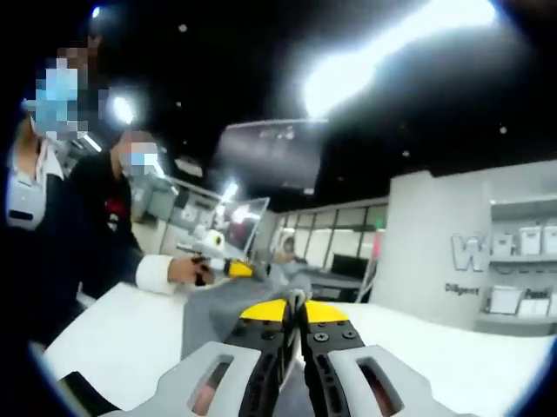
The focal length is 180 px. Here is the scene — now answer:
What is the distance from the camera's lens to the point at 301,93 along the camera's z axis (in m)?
1.905

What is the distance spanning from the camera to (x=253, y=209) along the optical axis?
2.490 feet

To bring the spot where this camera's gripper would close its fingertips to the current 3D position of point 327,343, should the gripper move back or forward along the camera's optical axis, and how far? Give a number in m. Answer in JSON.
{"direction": "back", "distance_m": 0.061}

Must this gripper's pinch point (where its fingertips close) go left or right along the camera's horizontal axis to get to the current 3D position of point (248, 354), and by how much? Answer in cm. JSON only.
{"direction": "left", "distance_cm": 2.8}

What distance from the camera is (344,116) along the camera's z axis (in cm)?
213.0

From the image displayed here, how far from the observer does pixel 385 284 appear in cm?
238.9

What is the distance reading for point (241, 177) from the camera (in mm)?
801

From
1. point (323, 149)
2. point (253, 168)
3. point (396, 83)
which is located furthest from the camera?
point (396, 83)

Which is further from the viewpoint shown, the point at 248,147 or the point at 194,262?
the point at 248,147

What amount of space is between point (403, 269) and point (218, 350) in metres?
2.864

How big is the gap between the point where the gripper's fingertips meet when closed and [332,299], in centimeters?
259.4

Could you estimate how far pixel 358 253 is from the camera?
12.895 ft

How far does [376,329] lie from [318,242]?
4.648 m

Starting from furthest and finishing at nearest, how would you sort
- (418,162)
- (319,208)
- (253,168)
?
(319,208) → (418,162) → (253,168)

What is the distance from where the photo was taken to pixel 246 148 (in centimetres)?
83.4

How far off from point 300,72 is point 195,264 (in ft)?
7.011

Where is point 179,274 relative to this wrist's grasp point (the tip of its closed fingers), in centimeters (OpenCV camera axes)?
(-28.9, 9.1, 25.7)

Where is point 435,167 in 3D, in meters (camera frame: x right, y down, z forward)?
(2.282, -0.780, 2.172)

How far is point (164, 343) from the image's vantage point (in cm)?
18.1

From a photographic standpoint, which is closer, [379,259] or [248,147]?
[248,147]

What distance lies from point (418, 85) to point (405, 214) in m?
1.920

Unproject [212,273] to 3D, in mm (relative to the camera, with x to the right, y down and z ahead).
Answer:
(-191, 139, 408)

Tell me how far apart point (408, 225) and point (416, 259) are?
0.541 m

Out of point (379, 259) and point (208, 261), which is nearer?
point (208, 261)

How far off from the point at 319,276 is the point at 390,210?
5.253 ft

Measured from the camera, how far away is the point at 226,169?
85.4 centimetres

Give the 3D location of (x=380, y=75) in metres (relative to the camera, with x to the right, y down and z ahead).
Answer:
(0.941, -1.485, 1.330)
